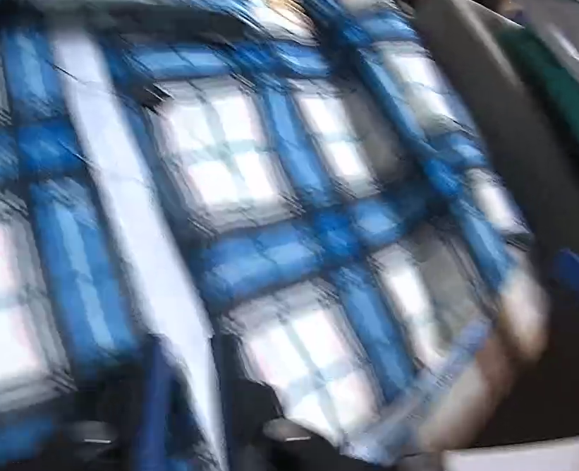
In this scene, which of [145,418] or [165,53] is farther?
[165,53]

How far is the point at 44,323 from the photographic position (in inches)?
4.13

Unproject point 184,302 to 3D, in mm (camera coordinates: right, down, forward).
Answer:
(-33, 21, 133)

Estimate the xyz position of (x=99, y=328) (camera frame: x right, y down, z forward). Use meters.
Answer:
(-0.053, 0.027, 0.114)

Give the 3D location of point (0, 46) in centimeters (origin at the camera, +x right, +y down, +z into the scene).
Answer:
(-10.2, -7.2, 12.3)

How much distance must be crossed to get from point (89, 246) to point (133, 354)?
0.036m

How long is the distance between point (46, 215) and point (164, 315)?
48 mm

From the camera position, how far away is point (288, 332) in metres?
0.154

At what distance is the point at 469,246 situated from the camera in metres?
0.215

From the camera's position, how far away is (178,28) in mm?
176

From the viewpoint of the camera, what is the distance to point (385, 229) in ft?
0.675

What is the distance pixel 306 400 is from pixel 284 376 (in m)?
0.012

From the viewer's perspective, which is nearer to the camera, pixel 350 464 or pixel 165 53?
pixel 350 464

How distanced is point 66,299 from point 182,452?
56mm

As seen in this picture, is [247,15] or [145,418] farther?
[247,15]

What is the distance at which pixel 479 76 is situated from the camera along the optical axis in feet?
1.080

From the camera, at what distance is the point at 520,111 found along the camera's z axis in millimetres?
314

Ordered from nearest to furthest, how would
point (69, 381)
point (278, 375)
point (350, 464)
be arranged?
point (350, 464) < point (69, 381) < point (278, 375)

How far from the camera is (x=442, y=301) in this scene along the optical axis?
0.207 meters

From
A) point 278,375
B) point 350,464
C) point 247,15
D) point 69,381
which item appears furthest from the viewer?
point 247,15

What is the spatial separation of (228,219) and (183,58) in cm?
7.6

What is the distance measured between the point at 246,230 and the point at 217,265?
1.9 centimetres

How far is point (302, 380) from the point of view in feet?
0.491
